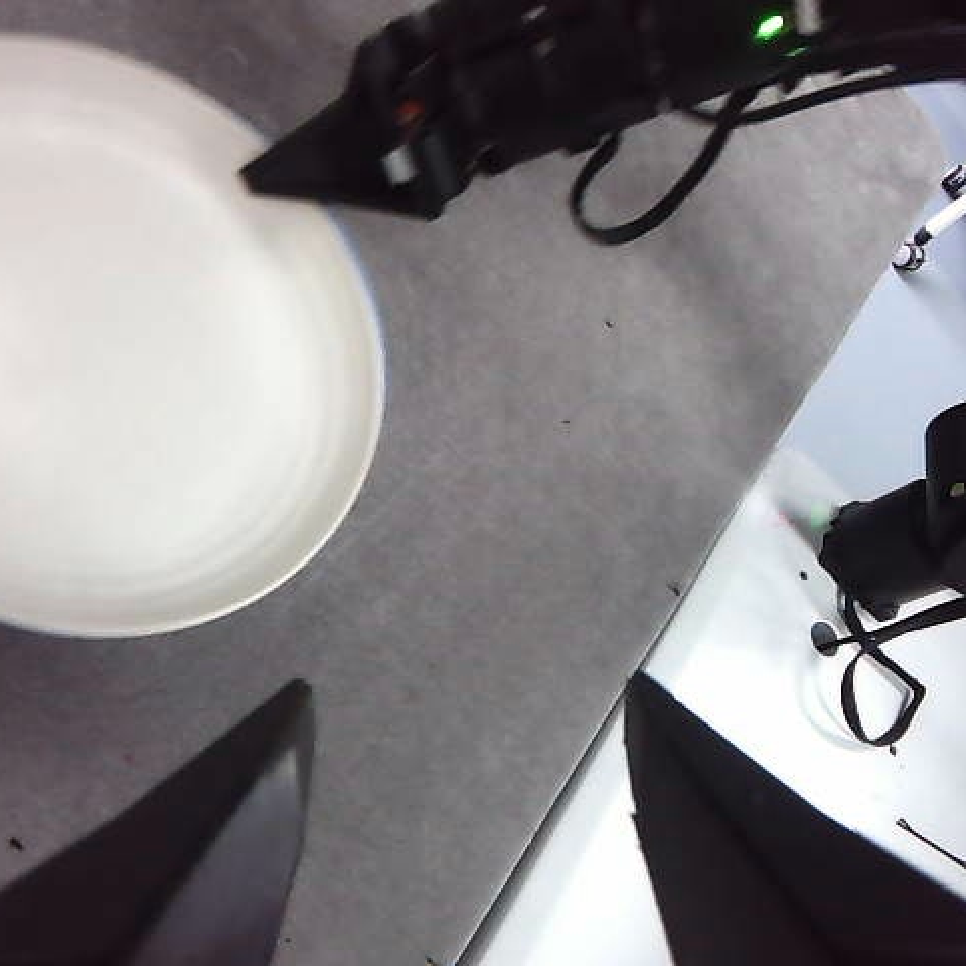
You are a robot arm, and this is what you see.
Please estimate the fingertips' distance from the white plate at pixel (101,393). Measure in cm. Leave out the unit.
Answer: 24.9
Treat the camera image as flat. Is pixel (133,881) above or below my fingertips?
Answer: below
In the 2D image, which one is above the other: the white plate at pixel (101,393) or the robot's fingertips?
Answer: the white plate at pixel (101,393)
